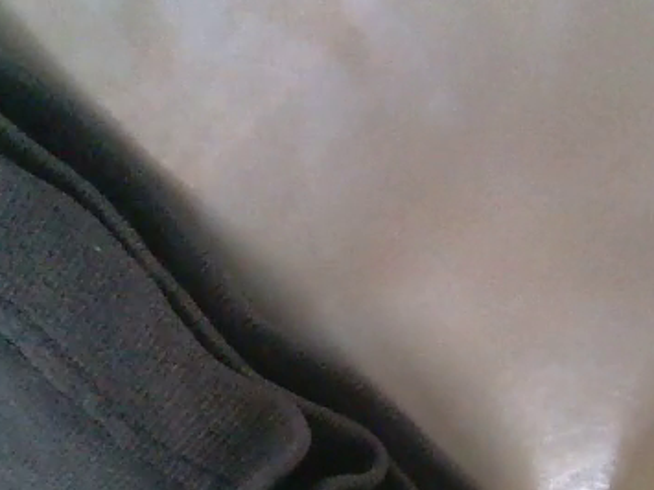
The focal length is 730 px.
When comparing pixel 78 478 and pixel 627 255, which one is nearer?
pixel 627 255

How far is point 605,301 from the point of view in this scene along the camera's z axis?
70mm

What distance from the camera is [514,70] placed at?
6.5 centimetres

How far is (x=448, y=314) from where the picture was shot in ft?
0.252

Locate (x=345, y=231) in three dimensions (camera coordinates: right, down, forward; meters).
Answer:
(0.002, -0.001, 0.078)

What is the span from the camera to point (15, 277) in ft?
0.276

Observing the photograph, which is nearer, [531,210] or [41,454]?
[531,210]

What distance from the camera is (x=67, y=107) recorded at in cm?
8.1

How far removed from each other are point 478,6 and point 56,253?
2.01 inches

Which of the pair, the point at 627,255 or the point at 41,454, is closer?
the point at 627,255

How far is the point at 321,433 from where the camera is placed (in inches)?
3.15

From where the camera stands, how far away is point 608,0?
0.060m

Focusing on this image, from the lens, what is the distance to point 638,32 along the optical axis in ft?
0.198

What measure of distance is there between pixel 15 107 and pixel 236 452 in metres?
0.044

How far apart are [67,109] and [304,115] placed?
25 mm

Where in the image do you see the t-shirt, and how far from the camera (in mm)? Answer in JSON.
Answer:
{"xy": [26, 393], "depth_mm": 91}

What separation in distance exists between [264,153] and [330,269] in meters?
0.014

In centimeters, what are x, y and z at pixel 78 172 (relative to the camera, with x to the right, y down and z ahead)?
(-2.6, -0.7, 8.3)
